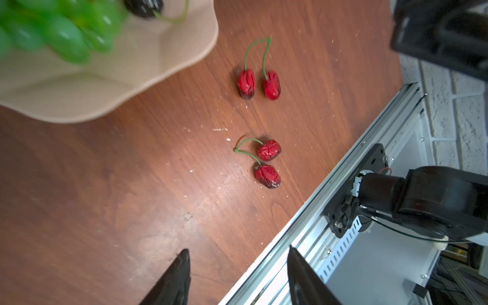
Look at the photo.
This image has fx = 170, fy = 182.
Operator: How far forward of the tool tip is the metal rail near <304, 238>, along the tool axis? Round it. Don't use digits.
Robot: fourteen centimetres
Operator: Need to know: does aligning with the metal rail near <304, 238> require a leftward move of the jaws? Return a boolean.
Robot: false
